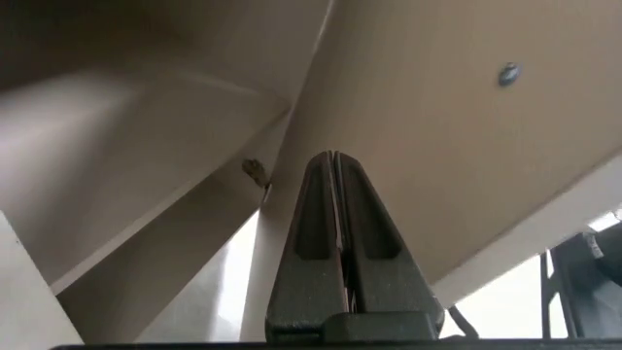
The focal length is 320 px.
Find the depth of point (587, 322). 0.358 metres
